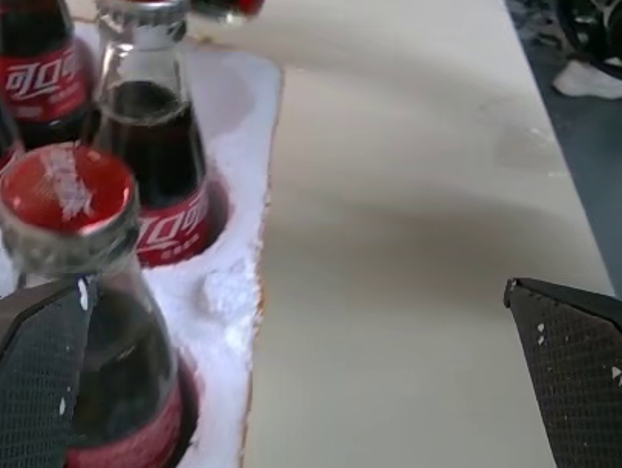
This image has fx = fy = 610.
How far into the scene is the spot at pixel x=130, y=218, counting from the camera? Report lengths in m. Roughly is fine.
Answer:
approx. 0.12 m
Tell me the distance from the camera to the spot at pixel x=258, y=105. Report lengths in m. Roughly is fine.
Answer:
approx. 0.29 m
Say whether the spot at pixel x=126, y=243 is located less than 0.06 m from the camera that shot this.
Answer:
no
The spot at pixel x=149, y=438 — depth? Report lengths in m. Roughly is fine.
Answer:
approx. 0.16 m
